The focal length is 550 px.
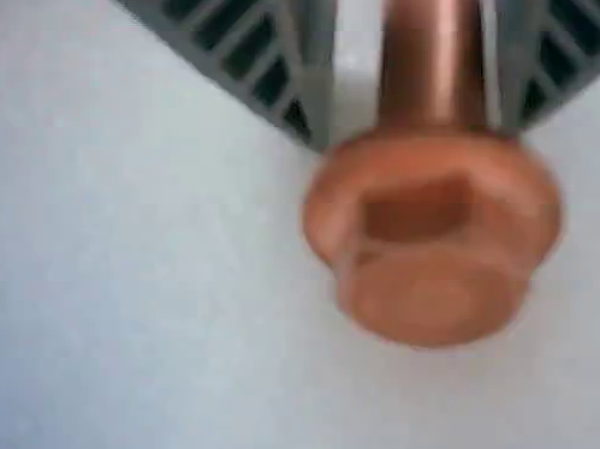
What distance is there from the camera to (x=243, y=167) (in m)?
0.105

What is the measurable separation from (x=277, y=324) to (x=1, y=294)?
64mm

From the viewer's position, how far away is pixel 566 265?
11.4 centimetres

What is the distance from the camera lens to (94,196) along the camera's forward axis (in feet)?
0.361

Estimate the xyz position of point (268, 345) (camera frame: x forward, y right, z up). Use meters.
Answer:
(0.130, -0.007, -0.029)

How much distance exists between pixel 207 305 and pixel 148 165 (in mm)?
36

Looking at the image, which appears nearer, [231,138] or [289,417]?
[231,138]

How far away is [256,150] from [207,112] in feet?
0.037

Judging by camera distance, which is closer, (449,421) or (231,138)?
(231,138)

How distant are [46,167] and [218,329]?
51 millimetres

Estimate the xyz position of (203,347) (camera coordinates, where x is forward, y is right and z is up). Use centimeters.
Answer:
(13.3, -2.3, -3.0)

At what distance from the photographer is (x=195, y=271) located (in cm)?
11.8

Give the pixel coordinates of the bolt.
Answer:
(429, 237)

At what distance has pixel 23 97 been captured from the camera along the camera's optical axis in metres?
0.101

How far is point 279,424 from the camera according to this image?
0.495 feet

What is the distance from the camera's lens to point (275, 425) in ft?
0.497

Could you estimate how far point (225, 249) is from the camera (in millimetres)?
115
